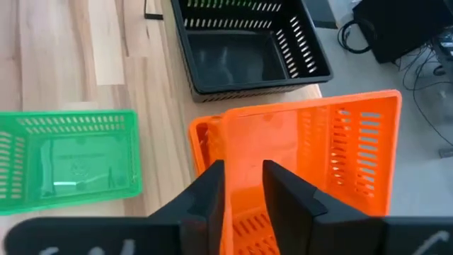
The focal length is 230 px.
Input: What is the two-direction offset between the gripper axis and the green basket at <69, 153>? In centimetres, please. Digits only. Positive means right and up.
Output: [-22.6, -8.8]
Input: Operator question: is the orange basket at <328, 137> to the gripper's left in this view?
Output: no
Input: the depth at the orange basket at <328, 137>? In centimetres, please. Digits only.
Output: 23.8
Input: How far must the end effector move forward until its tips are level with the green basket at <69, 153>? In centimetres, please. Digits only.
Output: 18.6
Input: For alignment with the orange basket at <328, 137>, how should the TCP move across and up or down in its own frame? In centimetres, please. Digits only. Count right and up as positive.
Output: [9.6, -3.7]
